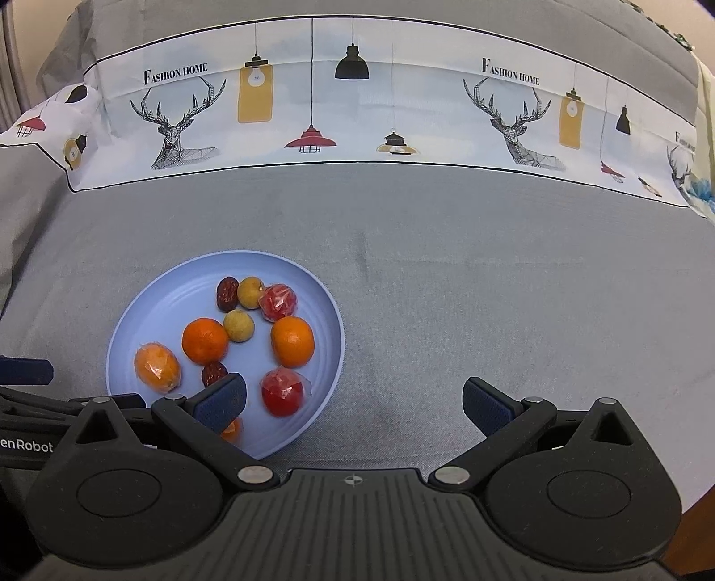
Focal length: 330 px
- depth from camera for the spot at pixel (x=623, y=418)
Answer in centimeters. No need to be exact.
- Somewhere near 7 centimeters.
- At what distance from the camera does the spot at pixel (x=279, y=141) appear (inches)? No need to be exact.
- 20 inches from the camera.
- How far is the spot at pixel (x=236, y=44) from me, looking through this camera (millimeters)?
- It's roughly 428 millimeters from the lens.
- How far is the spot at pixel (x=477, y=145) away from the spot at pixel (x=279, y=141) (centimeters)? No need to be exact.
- It's about 34 centimeters.
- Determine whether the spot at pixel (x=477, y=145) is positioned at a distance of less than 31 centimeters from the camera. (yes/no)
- No
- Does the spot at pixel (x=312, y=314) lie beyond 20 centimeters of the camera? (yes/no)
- Yes
